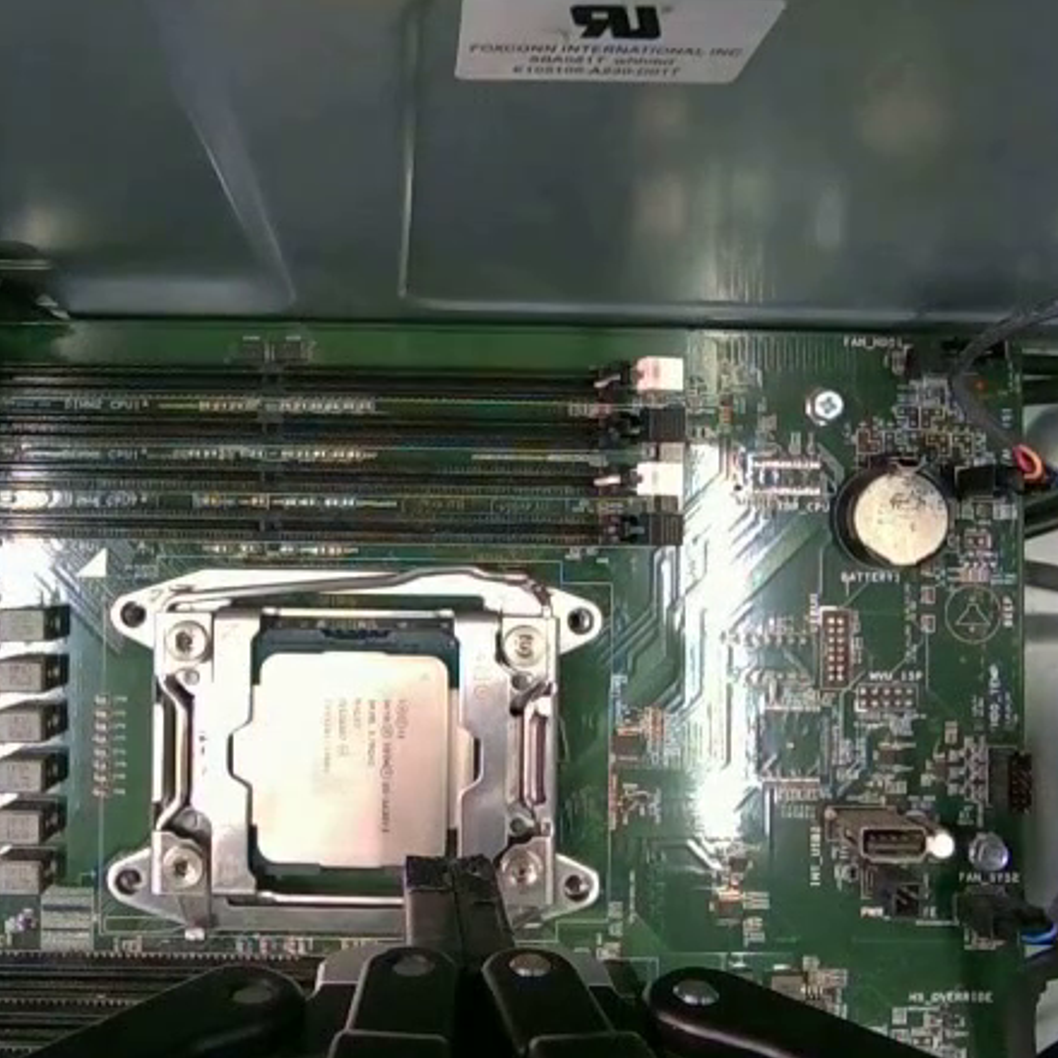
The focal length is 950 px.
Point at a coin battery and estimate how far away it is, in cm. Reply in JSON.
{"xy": [895, 513], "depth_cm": 19.7}
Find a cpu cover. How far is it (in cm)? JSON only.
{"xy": [186, 753], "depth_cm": 19.6}
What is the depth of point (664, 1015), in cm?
10.6
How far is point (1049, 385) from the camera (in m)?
0.218
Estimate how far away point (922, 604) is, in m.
0.202
